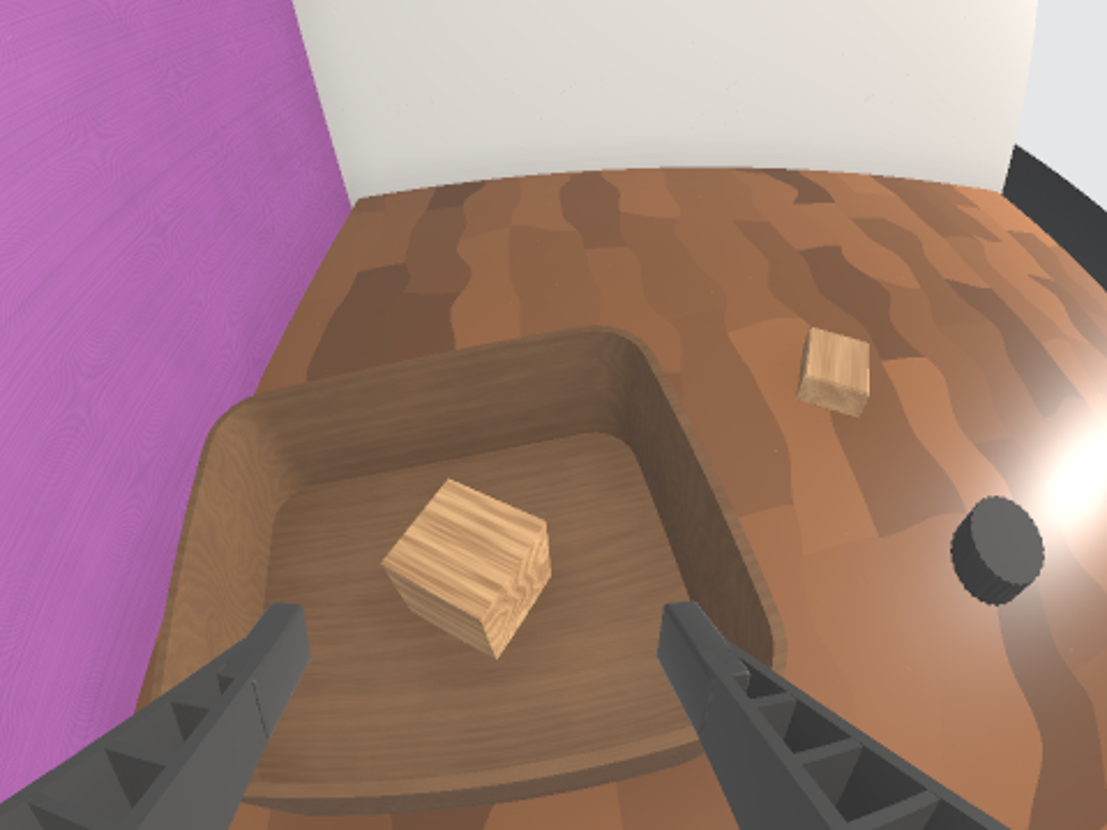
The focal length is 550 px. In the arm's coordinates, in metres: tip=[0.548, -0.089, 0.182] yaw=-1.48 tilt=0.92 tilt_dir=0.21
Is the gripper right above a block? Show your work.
Block: pixel (833, 372)
Going straight down, the gripper lands at: (521, 724)
Error right in the picture ≈ 0.201 m
Error up in the picture ≈ 0.169 m
Picture right, in the arm's axes = (cos(yaw), sin(yaw)) = (cos(-1.48), sin(-1.48)) = (0.091, -0.996)
Picture up, in the arm's axes = (-sin(yaw), cos(yaw)) = (0.996, 0.091)
Move = error right × picture right + error up × picture up = 0.201 × (0.091, -0.996) + 0.169 × (0.996, 0.091) = (0.187, -0.185) m
Target = tip + move = (0.548, -0.089) + (0.187, -0.185) = (0.735, -0.274) m
Distance to move = √(0.187² + (-0.185)²) = 0.263 m
Lined up (within 0.02 m)? 0.263 ≥ 0.02, so no
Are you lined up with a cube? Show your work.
Cube: pixel (471, 566)
Going straight down, the gripper lands at: (521, 724)
Error right in the picture ≈ -0.014 m
Error up in the picture ≈ 0.054 m
Picture right, in the arm's axes = (cos(yaw), sin(yaw)) = (cos(-1.48), sin(-1.48)) = (0.091, -0.996)
Picture up, in the arm's axes = (-sin(yaw), cos(yaw)) = (0.996, 0.091)
Move = error right × picture right + error up × picture up = -0.014 × (0.091, -0.996) + 0.054 × (0.996, 0.091) = (0.053, 0.019) m
Target = tip + move = (0.548, -0.089) + (0.053, 0.019) = (0.601, -0.070) m
Distance to move = √(0.053² + 0.019²) = 0.056 m
Lined up (within 0.02 m)? 0.056 ≥ 0.02, so no
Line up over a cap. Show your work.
Cap: pixel (997, 549)
Going straight down, the gripper lands at: (521, 724)
Error right in the picture ≈ 0.249 m
Error up in the picture ≈ 0.031 m
Picture right, in the arm's axes = (cos(yaw), sin(yaw)) = (cos(-1.48), sin(-1.48)) = (0.091, -0.996)
Picture up, in the arm's axes = (-sin(yaw), cos(yaw)) = (0.996, 0.091)
Move = error right × picture right + error up × picture up = 0.249 × (0.091, -0.996) + 0.031 × (0.996, 0.091) = (0.054, -0.245) m
Target = tip + move = (0.548, -0.089) + (0.054, -0.245) = (0.602, -0.334) m
Distance to move = √(0.054² + (-0.245)²) = 0.251 m
Lined up to begin with (within 0.02 m)? 0.251 ≥ 0.02, so no
